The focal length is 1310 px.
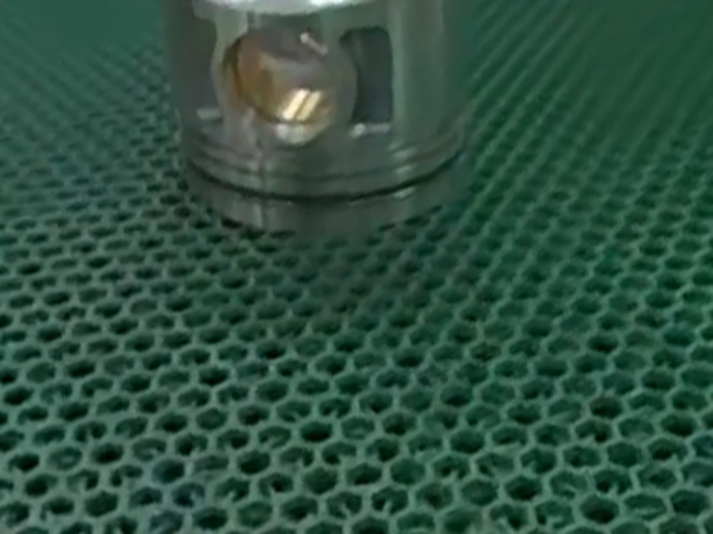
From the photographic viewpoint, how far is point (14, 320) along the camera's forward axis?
1.412 ft

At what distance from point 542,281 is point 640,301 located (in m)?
0.032

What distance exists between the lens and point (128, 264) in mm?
462

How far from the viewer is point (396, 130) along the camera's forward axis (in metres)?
0.450

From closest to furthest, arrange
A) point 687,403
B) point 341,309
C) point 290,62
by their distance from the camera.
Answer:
1. point 687,403
2. point 341,309
3. point 290,62

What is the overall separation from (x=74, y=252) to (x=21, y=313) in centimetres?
4.4

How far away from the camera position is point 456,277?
43.8 centimetres

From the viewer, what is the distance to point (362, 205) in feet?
1.530

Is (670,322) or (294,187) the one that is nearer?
(670,322)

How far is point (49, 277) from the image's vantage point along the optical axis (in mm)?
456

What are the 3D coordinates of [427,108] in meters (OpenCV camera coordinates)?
(0.025, -0.057, 0.468)

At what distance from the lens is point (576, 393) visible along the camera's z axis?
386 millimetres

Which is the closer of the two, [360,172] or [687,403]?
[687,403]

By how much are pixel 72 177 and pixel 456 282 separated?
0.563ft

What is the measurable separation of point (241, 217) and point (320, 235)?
0.112ft

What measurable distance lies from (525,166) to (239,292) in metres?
0.130

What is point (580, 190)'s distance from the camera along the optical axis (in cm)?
48.0

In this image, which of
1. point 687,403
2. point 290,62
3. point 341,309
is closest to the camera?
point 687,403

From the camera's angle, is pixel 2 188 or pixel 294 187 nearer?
pixel 294 187

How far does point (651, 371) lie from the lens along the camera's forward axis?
0.392 metres

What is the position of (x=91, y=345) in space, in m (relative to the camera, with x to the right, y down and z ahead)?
(-0.086, 0.025, 0.423)

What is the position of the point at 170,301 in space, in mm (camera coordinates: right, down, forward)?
(-62, 12, 436)
